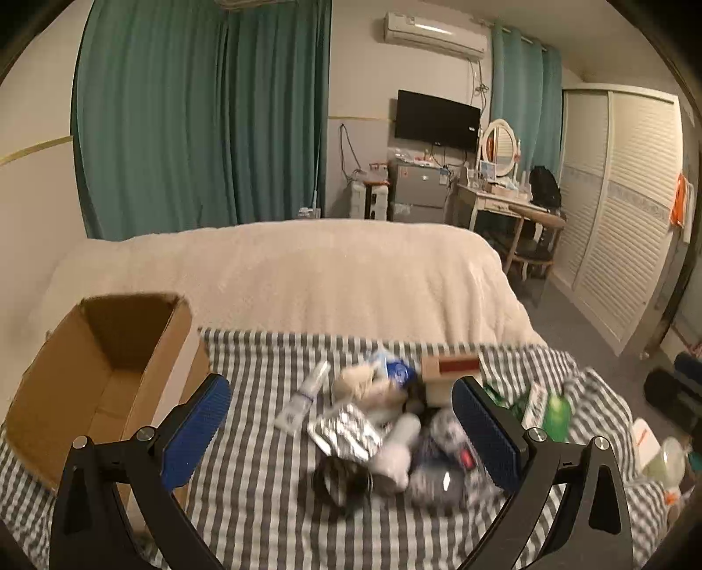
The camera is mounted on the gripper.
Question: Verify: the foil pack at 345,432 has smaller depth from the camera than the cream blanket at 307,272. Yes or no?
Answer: yes

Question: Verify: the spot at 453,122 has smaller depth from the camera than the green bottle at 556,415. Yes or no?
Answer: no

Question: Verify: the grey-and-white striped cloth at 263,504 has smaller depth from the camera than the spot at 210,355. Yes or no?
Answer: yes

